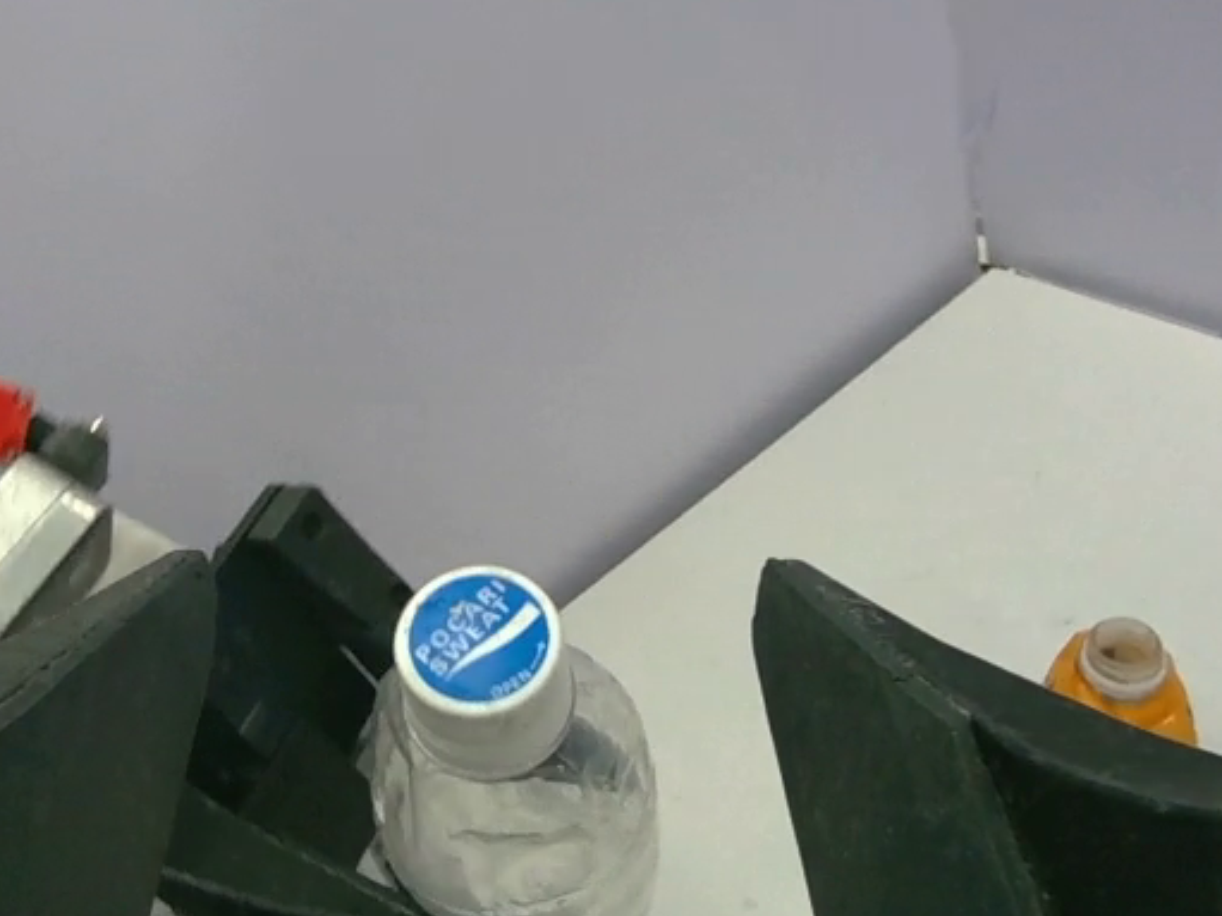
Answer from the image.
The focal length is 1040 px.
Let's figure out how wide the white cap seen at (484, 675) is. 0.03 meters.
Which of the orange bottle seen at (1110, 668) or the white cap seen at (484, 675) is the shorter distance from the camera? The white cap.
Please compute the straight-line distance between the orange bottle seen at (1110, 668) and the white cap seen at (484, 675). 0.36 meters.
